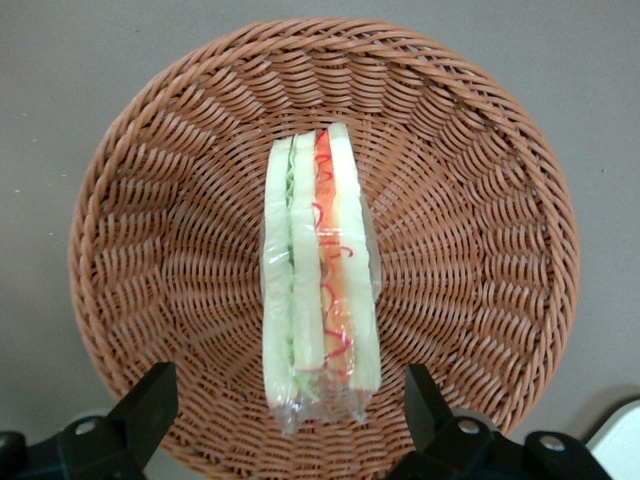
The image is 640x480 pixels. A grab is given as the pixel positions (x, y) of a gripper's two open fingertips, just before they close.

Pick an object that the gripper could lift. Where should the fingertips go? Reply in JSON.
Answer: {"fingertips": [[226, 325], [421, 287]]}

